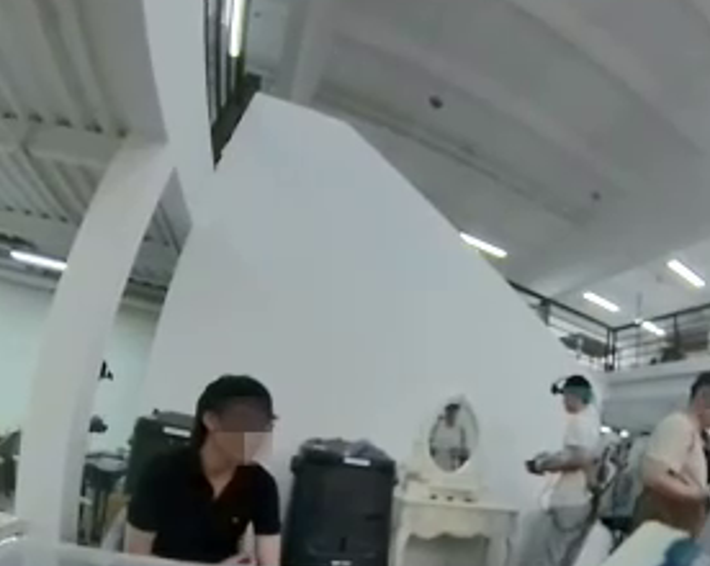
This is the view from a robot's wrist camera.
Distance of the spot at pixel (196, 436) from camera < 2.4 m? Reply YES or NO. YES
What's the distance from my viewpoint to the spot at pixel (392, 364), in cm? Looking through the camera, the spot at pixel (392, 364) is about 296.5 cm away.
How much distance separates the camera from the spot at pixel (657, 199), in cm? The spot at pixel (657, 199) lies at roughly 545.2 cm from the camera.
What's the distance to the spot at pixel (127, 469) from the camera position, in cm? The spot at pixel (127, 469) is at a depth of 176.0 cm.
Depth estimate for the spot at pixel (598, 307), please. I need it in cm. The spot at pixel (598, 307) is at a depth of 809.1 cm.
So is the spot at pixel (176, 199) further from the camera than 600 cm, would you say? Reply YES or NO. NO
